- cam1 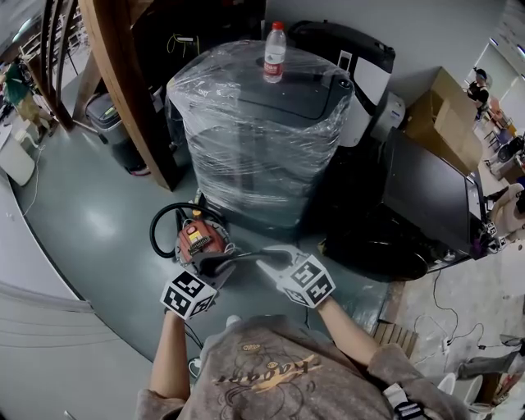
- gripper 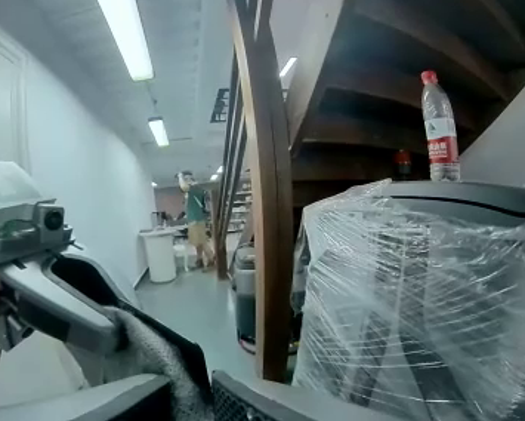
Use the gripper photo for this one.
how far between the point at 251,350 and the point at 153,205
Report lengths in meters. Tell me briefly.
3.85 m or so.
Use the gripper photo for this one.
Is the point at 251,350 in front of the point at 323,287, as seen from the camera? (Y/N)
N
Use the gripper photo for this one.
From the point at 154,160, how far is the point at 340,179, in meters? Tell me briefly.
Somewhere around 4.12 m.
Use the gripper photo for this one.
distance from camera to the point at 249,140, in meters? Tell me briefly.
The point at 249,140 sits about 1.14 m away.
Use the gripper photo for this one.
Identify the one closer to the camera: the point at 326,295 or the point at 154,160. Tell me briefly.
The nearer one is the point at 326,295.
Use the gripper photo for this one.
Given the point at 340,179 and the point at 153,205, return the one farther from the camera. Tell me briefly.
The point at 153,205 is the farther one.
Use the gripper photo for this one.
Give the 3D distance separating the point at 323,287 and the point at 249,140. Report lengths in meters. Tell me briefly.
It comes to 0.81 m.
